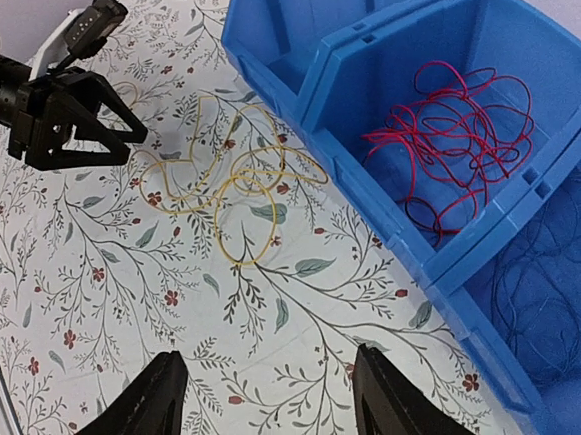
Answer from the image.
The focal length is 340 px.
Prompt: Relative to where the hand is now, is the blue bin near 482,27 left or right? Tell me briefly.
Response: Relative to my fingers, the blue bin near 482,27 is on my right.

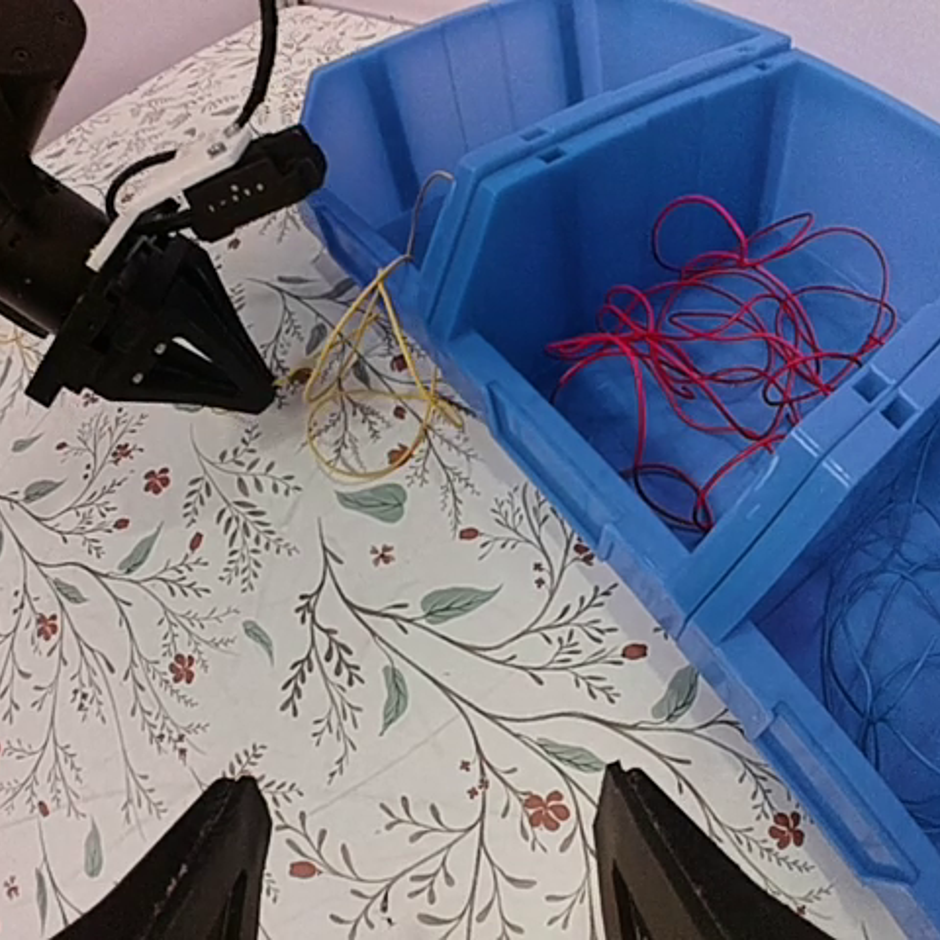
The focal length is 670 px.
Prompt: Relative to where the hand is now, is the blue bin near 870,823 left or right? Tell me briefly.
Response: Relative to my fingers, the blue bin near 870,823 is on my right.

